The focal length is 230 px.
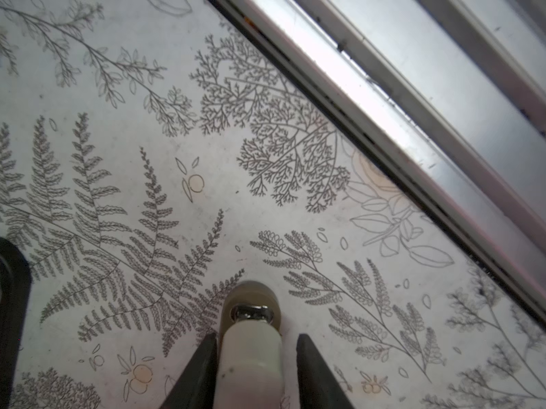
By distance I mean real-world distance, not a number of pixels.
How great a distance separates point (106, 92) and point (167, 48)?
0.032 metres

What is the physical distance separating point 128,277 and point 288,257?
0.079m

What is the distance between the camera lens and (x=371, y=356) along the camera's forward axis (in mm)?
114

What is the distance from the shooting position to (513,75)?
99 mm

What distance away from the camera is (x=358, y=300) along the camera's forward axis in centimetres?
11.0

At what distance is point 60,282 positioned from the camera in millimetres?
107

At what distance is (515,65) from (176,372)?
19.8 centimetres

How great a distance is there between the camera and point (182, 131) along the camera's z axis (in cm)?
9.9

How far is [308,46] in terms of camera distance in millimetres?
95

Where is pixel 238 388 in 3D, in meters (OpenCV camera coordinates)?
(-0.010, 0.051, 0.065)

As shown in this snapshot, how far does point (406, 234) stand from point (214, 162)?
9.2 centimetres

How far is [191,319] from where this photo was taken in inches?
4.35

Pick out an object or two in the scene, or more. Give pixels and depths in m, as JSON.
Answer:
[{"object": "small cream stapler", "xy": [250, 357], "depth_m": 0.068}]

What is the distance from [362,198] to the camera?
104 millimetres

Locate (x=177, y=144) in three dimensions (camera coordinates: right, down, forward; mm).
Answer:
(-43, -24, 100)
